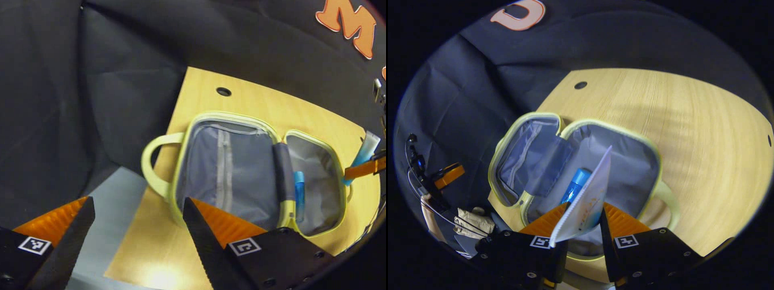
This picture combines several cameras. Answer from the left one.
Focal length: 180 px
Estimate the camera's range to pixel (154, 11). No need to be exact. It's 0.43 metres away.
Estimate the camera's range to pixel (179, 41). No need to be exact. It's 0.55 metres away.
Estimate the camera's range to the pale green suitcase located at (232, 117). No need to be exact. It's 0.44 metres away.
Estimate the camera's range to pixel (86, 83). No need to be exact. It's 0.56 metres away.
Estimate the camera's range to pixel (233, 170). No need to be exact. It's 0.35 metres away.
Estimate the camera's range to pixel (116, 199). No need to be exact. It's 0.99 metres away.
